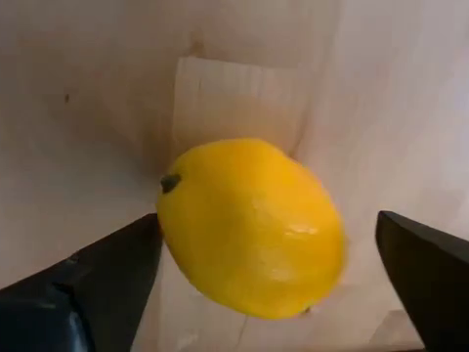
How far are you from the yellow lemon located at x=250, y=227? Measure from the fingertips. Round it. approx. 0.03 meters
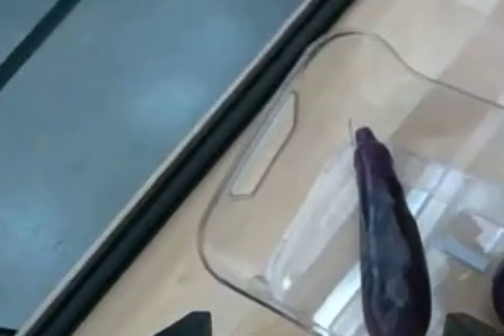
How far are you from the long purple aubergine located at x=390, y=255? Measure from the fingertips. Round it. approx. 0.22 meters
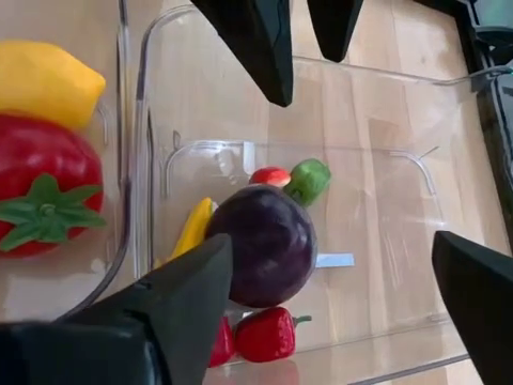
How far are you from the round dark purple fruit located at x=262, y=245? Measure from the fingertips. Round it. approx. 0.09 meters
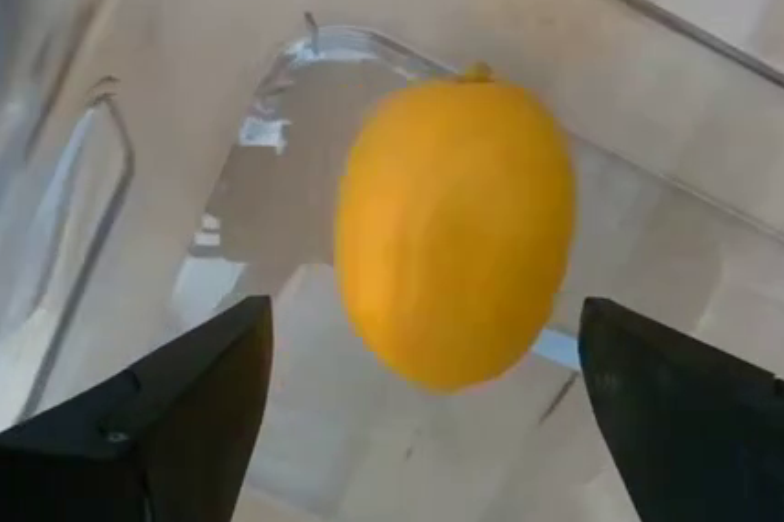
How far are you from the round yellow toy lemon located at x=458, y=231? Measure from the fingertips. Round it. approx. 0.03 meters
